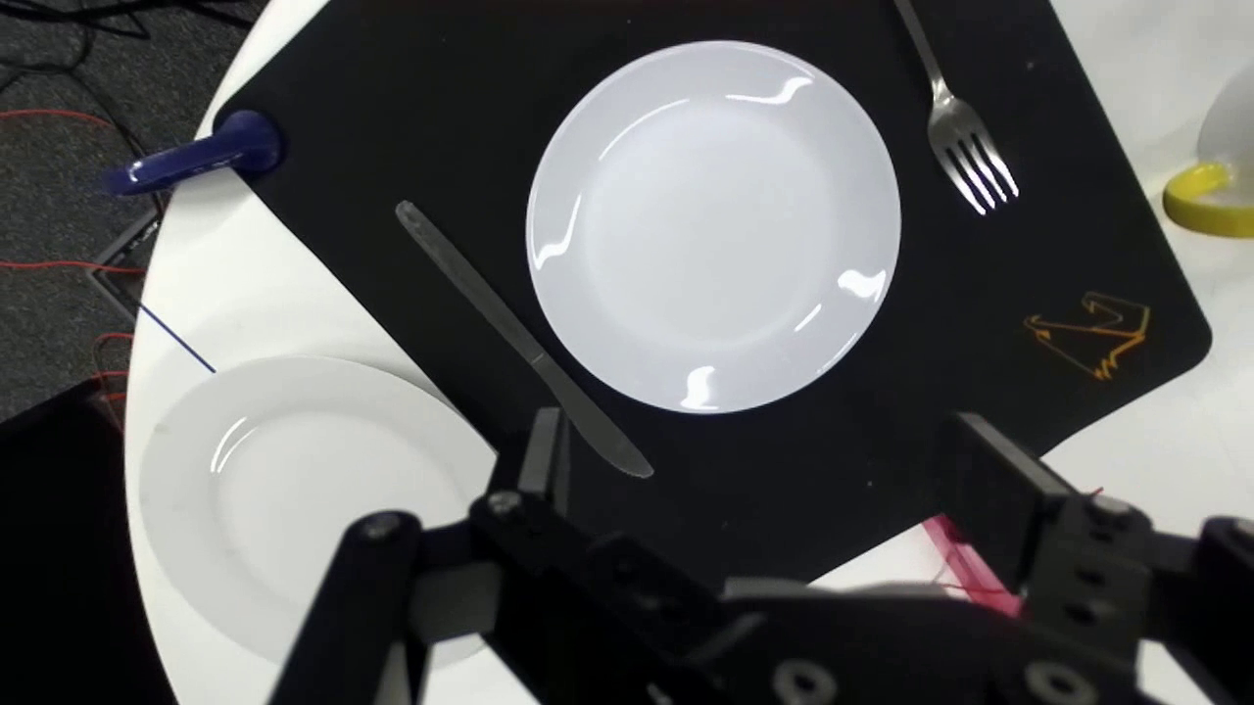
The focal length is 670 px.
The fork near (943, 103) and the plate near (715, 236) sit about 12.8 cm from each other.
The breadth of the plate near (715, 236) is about 19.3 cm.
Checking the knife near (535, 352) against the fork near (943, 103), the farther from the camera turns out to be the knife.
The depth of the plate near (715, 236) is 36.1 cm.
